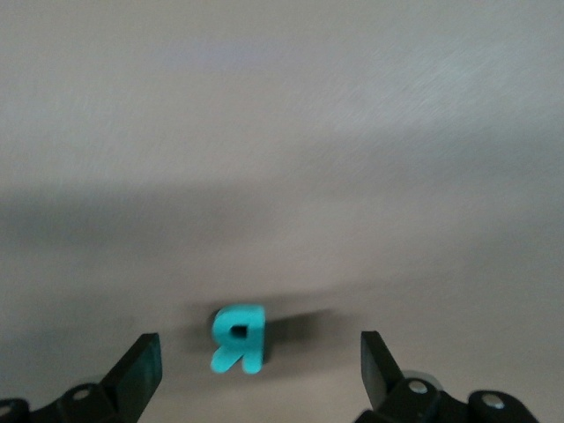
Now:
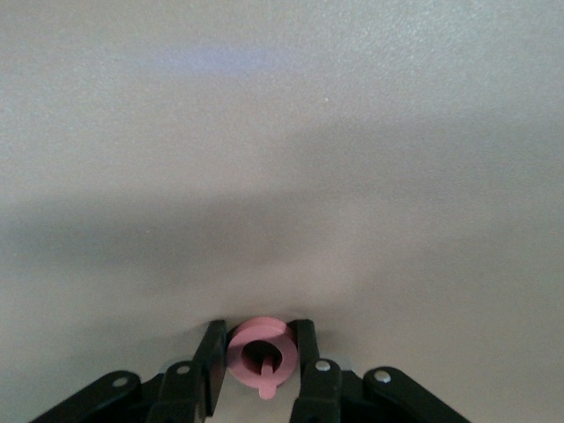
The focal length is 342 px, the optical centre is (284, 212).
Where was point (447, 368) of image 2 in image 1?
out of view
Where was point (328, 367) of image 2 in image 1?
on the gripper
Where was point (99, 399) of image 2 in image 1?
on the gripper
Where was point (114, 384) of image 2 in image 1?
on the gripper
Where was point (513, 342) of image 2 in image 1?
out of view
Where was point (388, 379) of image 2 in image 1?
on the gripper
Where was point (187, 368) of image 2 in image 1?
on the gripper
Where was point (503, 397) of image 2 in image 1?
out of view
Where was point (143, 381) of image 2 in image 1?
on the gripper
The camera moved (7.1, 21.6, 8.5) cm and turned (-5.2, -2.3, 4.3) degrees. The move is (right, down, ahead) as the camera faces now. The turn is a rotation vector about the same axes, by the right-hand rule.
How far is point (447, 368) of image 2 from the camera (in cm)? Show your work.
Match in image 1: out of view, so can't triangulate
Depth ≈ 15.9 cm
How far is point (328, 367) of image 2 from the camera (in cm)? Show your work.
Match in image 1: it moves with the camera, so can't triangulate
Depth ≈ 11.5 cm
